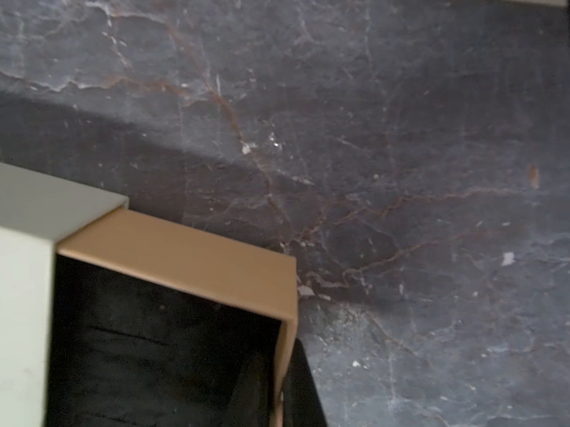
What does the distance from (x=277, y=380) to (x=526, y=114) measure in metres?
0.099

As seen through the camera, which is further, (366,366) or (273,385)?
(366,366)

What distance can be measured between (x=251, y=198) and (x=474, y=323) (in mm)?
84

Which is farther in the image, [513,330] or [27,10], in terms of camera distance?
[513,330]

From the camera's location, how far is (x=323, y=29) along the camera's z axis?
9.0cm

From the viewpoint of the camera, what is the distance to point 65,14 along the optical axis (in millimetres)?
89

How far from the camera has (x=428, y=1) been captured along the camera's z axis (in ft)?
0.288

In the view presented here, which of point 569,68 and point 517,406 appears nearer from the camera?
point 569,68

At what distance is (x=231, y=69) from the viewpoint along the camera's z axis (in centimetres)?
9.3

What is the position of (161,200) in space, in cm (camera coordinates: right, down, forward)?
(-4.0, -0.4, 10.5)

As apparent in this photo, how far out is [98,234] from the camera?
87 mm

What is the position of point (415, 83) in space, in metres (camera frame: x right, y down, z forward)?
(0.037, -0.035, 0.094)

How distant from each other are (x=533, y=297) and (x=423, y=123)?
0.066 meters

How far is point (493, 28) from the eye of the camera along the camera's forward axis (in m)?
0.090

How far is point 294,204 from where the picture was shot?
0.104 meters

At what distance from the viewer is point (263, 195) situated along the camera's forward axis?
0.104 meters

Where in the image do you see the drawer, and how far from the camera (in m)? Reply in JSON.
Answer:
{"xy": [179, 254], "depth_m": 0.091}
